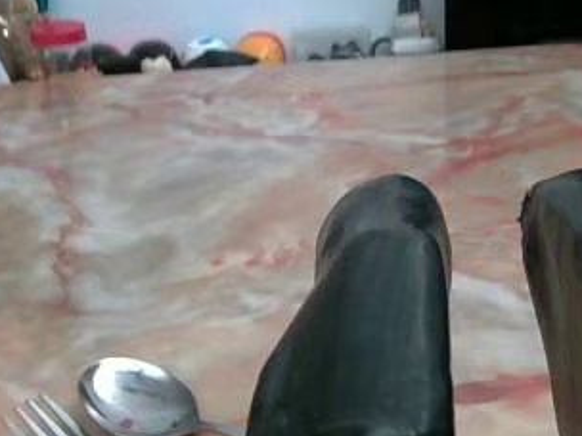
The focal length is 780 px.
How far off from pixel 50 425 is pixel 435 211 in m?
0.301

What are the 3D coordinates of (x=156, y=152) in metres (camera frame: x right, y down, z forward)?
(-0.119, -0.058, 0.706)

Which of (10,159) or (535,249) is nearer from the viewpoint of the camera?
(535,249)

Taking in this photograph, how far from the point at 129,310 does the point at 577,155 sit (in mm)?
372

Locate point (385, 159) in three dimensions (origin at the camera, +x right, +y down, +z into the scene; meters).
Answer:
(0.079, -0.047, 0.631)

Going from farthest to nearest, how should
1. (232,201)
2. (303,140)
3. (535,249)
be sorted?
(303,140), (232,201), (535,249)

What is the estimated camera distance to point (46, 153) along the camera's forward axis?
72.7cm

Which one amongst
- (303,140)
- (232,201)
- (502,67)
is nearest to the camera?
(232,201)

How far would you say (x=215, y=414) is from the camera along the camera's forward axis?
34.5 cm

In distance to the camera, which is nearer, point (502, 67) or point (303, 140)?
point (303, 140)

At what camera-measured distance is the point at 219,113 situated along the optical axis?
0.815 metres

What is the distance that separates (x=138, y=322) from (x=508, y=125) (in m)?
0.412

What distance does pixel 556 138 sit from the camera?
64.6 centimetres

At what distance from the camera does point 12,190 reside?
25.36 inches

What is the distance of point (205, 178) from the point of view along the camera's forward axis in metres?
0.629

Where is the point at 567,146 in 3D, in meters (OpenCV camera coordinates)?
(0.233, -0.060, 0.627)

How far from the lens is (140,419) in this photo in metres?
0.326

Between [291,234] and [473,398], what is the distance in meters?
0.209

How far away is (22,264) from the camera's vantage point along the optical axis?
1.665ft

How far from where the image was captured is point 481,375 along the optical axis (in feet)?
1.129

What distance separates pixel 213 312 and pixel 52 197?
0.246m

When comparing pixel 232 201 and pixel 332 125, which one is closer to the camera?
pixel 232 201

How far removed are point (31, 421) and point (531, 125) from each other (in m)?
0.503
